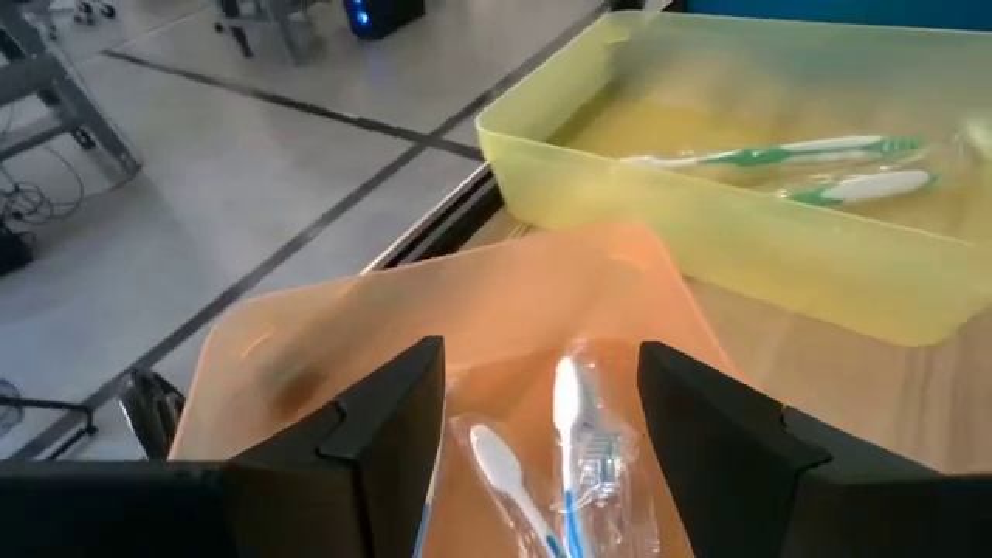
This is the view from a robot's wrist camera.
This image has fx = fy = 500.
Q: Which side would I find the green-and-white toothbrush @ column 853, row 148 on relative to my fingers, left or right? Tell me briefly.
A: For alignment with the green-and-white toothbrush @ column 853, row 148, the direction of travel is right.
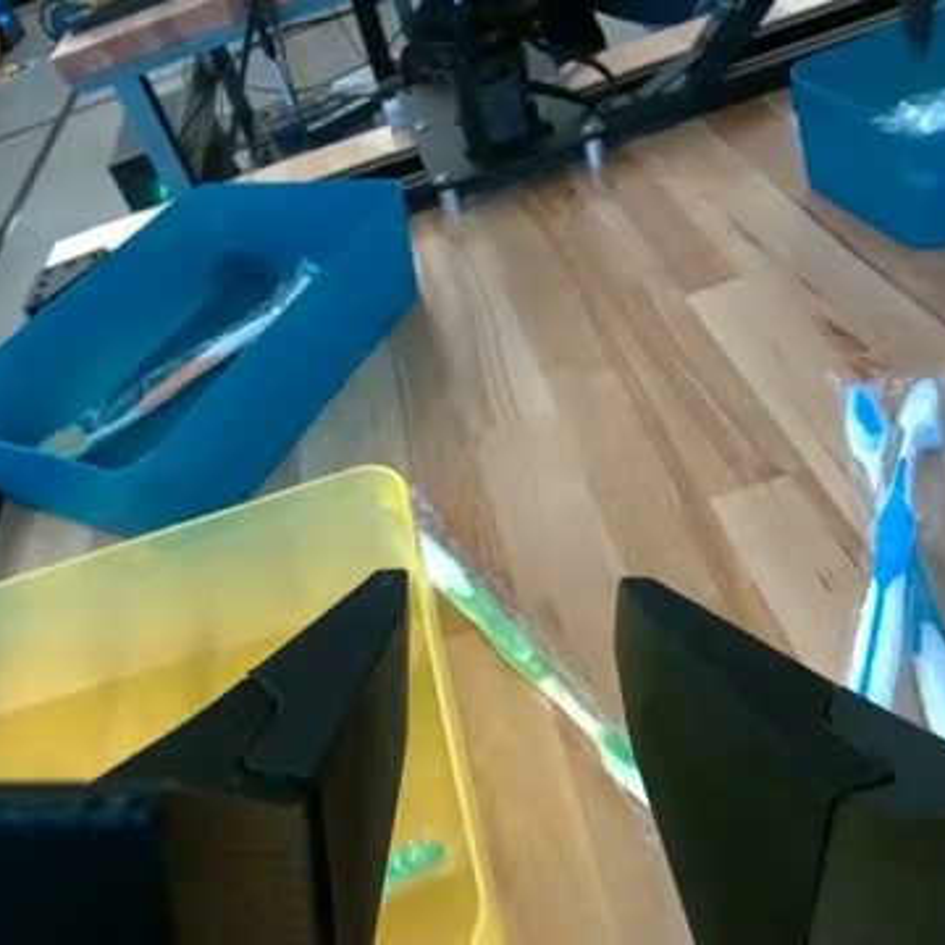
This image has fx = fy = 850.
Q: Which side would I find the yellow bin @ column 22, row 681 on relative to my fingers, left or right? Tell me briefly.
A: For alignment with the yellow bin @ column 22, row 681, the direction of travel is left.
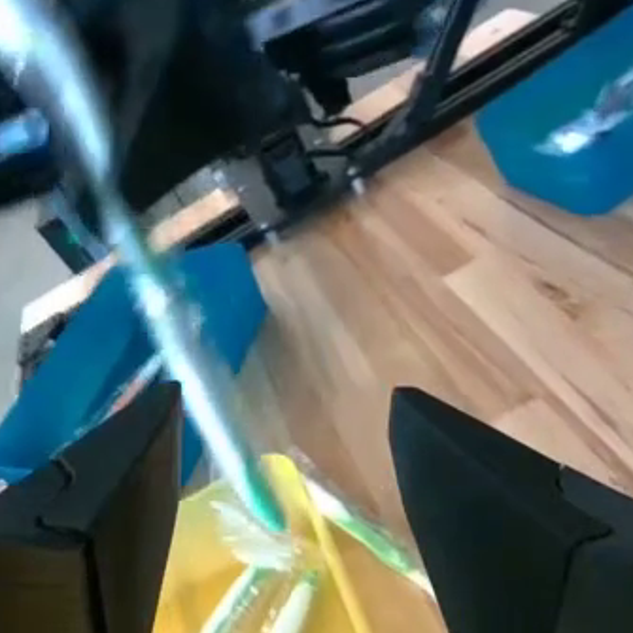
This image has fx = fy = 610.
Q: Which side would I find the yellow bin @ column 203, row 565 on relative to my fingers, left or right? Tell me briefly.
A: For alignment with the yellow bin @ column 203, row 565, the direction of travel is left.
